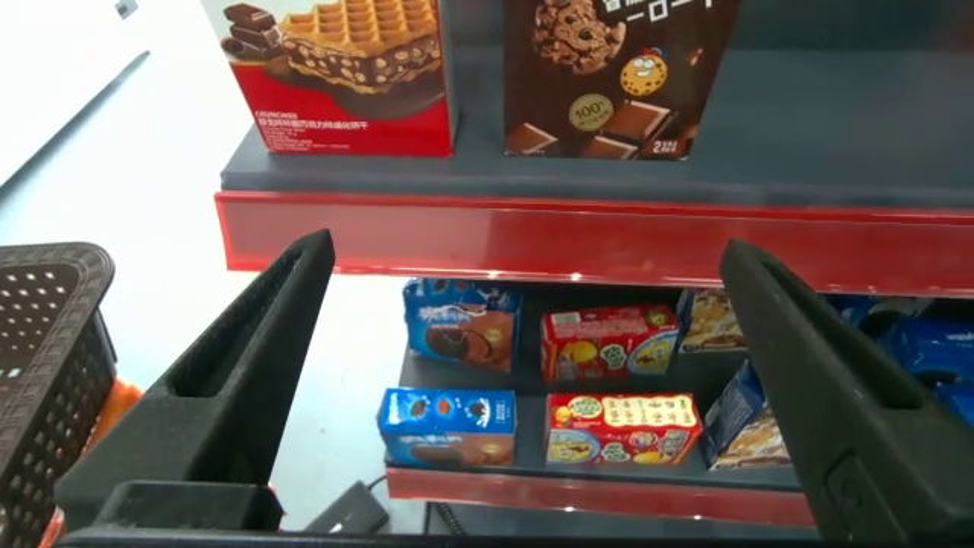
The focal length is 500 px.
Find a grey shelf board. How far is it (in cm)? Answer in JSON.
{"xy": [837, 128], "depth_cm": 26.4}
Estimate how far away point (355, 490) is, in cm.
100.6
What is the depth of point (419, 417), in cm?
50.7
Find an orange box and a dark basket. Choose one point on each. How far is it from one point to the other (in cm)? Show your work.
Orange box: pixel (611, 428), depth ≈ 49.9 cm
Dark basket: pixel (55, 276), depth ≈ 30.4 cm
Difference across the image ≈ 41.8 cm
Depth difference = 49.9 − 30.4 = 19.5 cm
Distance = √(difference across the image² + depth difference²) = √(41.8² + 19.5²) = 46.1 cm
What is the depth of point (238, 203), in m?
0.253
